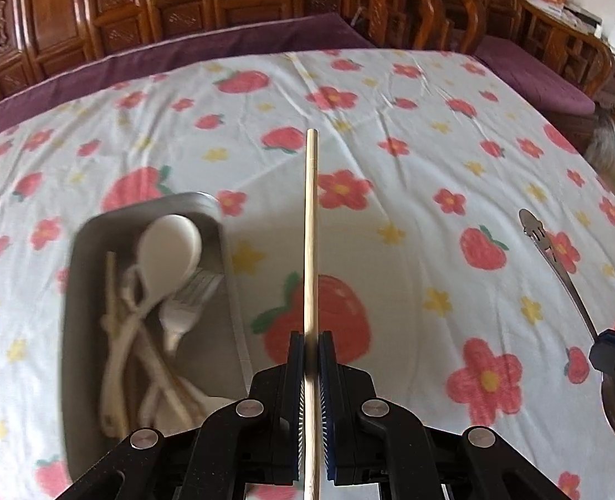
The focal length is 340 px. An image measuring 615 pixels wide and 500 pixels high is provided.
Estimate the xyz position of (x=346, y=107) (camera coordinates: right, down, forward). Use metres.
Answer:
(0.050, -0.183, 0.409)

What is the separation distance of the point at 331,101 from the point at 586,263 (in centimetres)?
36.8

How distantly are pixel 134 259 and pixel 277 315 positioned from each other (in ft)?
0.435

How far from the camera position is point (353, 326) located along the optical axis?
0.239 metres

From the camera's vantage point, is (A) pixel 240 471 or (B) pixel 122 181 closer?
(A) pixel 240 471

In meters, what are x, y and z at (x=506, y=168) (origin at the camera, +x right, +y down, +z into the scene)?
(0.240, -0.100, 0.355)

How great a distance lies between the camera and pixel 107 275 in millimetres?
248

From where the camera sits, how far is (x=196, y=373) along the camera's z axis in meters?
0.215

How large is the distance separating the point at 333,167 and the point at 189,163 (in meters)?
0.152

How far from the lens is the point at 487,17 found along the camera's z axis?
3.360ft

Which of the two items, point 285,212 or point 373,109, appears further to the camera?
point 373,109

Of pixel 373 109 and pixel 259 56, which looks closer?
pixel 373 109

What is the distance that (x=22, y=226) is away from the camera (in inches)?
11.38

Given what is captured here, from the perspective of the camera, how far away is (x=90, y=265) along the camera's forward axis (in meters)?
0.230

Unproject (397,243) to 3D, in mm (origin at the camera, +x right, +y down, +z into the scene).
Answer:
(77, -6, 283)

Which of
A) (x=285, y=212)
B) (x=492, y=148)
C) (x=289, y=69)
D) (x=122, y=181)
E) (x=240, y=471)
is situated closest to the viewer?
(x=240, y=471)

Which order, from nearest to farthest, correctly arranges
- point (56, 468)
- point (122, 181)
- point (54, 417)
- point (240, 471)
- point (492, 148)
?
point (240, 471) → point (56, 468) → point (54, 417) → point (122, 181) → point (492, 148)

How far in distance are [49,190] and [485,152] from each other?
53.8 cm

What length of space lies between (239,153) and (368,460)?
332 millimetres

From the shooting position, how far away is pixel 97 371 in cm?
20.0

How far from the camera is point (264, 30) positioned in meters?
0.879

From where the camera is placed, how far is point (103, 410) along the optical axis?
17.7 cm

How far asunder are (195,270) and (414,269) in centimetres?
17.1
